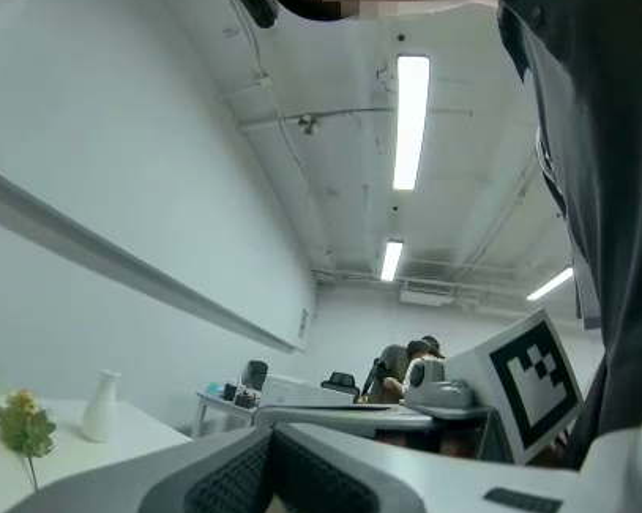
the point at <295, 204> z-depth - 131 in
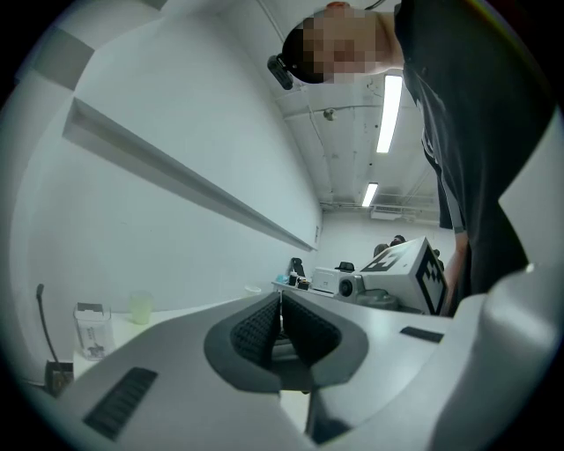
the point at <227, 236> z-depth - 47 in
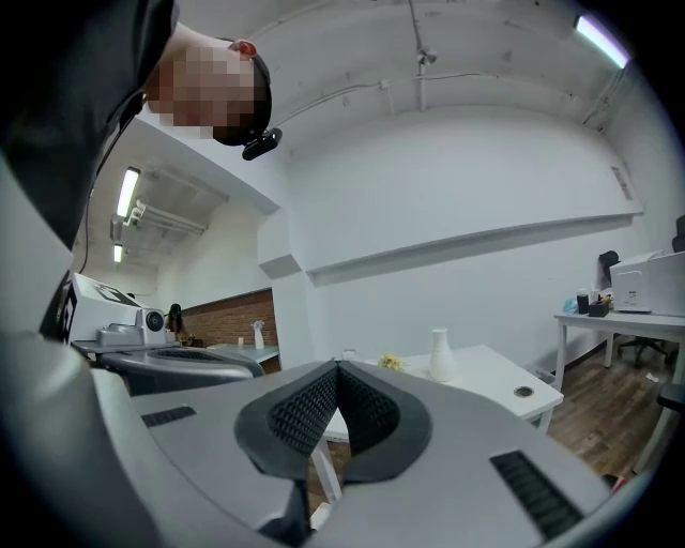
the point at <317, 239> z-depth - 58 in
